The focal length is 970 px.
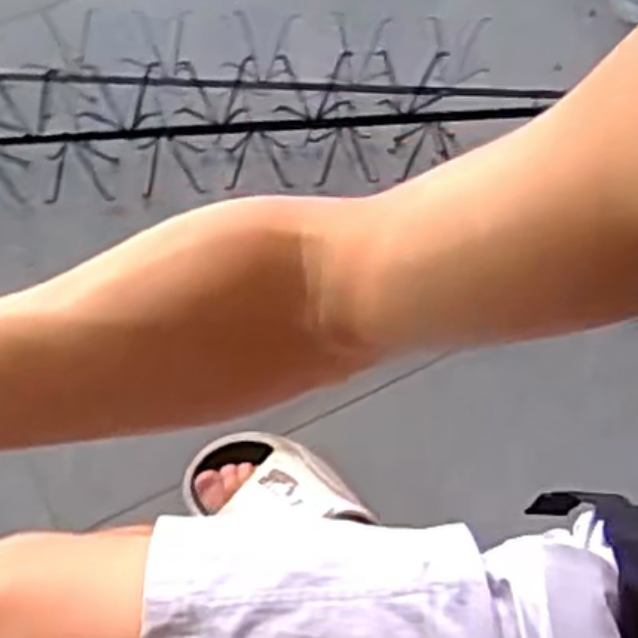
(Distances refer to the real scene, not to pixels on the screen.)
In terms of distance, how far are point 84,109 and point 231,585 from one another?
583 mm

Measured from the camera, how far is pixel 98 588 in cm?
50.5

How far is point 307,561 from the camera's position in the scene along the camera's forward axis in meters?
0.495

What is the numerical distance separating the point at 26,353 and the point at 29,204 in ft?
1.939

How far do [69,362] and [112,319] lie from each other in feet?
0.081

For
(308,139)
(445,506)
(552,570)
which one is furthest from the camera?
(308,139)

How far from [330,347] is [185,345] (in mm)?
60

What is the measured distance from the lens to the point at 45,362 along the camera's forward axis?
39.4 cm

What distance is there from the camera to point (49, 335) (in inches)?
15.50

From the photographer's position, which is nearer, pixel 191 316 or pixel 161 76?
pixel 191 316

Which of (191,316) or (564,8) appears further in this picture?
(564,8)

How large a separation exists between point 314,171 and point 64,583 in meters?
0.597

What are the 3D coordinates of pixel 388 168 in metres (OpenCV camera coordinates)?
(0.075, -0.161, 1.023)

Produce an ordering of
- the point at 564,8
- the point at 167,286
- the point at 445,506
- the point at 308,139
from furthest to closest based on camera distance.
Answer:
the point at 564,8 > the point at 308,139 > the point at 445,506 > the point at 167,286

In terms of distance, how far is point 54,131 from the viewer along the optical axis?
0.913 meters

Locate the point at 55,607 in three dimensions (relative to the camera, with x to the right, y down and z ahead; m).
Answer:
(-0.131, 0.143, 0.493)

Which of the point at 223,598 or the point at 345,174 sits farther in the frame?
the point at 345,174

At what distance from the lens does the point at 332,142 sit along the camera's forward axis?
0.998m

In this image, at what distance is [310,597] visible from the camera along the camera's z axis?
484 mm

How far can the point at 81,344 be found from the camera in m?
0.394

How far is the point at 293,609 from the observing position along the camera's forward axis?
48.1 cm

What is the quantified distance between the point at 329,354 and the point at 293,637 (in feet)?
0.508

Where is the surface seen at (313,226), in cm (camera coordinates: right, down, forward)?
(-0.2, -3.8, 39.2)
